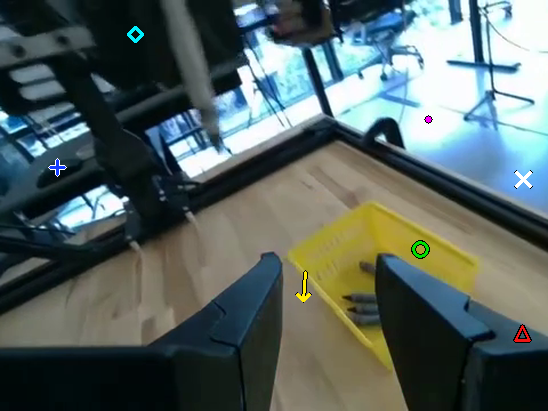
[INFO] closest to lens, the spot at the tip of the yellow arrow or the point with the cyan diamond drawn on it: point with the cyan diamond drawn on it
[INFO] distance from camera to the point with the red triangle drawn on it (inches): 2.3
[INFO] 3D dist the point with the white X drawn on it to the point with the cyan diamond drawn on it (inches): 76.0
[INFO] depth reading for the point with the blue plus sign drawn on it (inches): 41.5
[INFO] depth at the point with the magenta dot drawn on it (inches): 99.2
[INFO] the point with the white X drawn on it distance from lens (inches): 65.4
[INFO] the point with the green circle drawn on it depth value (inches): 13.6
